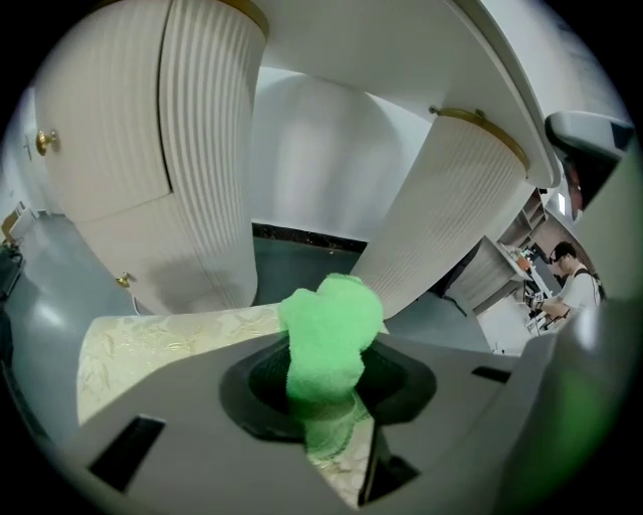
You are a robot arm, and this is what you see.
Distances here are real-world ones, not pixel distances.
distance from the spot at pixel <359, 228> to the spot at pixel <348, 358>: 76.4 cm.
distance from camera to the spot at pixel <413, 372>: 5.2 cm.
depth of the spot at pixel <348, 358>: 7.6 cm.
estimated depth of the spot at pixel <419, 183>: 31.9 cm.
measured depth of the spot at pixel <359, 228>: 79.1 cm.
